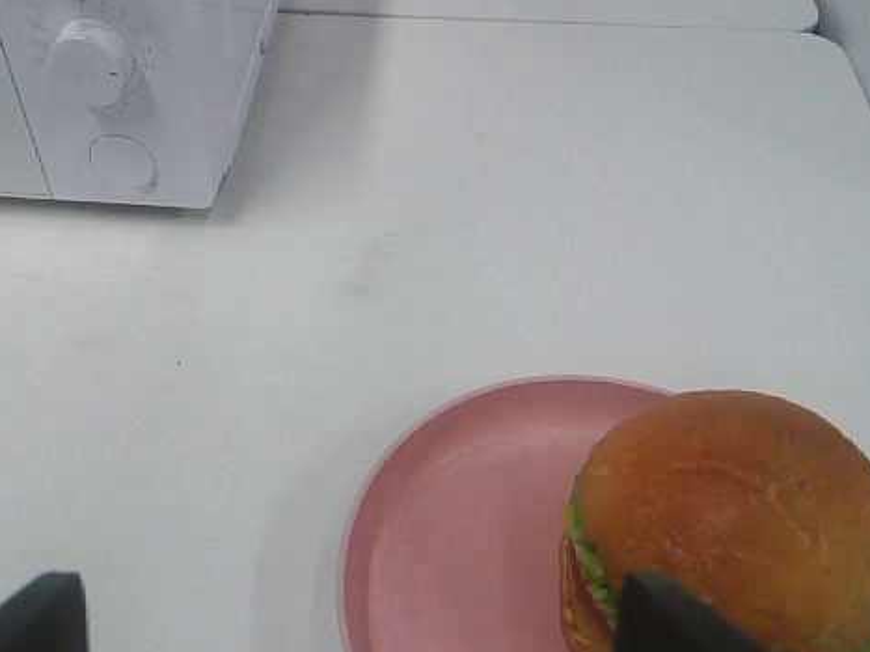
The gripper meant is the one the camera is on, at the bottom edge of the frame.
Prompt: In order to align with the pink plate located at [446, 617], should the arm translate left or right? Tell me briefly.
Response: I'm going with right.

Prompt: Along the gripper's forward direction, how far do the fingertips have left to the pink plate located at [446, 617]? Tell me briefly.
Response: Looks like 211 millimeters.

